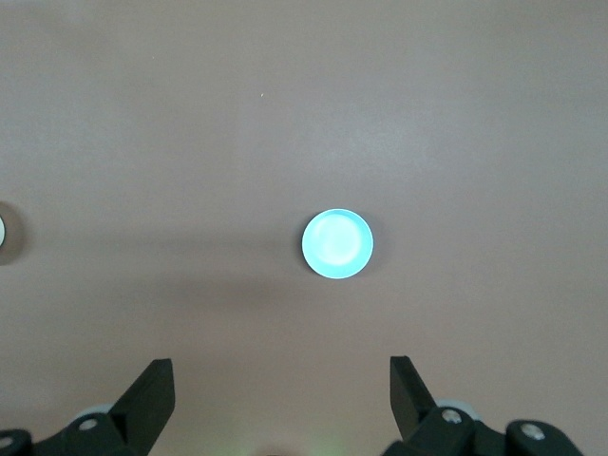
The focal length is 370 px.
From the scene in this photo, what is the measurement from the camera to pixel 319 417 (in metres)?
0.714

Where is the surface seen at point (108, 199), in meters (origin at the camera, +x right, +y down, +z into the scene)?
(-0.358, -0.055, 0.661)

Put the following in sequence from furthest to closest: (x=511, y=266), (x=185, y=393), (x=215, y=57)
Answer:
(x=185, y=393) → (x=511, y=266) → (x=215, y=57)

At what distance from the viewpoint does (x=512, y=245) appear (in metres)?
0.661

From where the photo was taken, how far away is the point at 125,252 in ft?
2.213

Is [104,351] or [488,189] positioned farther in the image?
[104,351]

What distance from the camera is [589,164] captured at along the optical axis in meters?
0.638

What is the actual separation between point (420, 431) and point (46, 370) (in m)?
0.842

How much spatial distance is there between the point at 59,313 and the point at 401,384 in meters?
0.764

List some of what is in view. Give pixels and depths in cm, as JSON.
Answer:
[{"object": "white bowl", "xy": [1, 234], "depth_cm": 66.2}, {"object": "blue bowl", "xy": [337, 243], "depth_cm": 65.1}]

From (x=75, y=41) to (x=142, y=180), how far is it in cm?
25.9

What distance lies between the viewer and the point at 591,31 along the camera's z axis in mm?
608

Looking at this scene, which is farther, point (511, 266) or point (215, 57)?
point (511, 266)

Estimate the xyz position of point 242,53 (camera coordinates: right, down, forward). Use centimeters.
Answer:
(-10.8, -29.9, 62.2)

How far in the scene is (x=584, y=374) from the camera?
0.694 meters

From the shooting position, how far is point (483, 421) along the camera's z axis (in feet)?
2.324

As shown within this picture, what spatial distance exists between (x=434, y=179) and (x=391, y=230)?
11.7 centimetres

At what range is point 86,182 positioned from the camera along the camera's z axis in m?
0.658
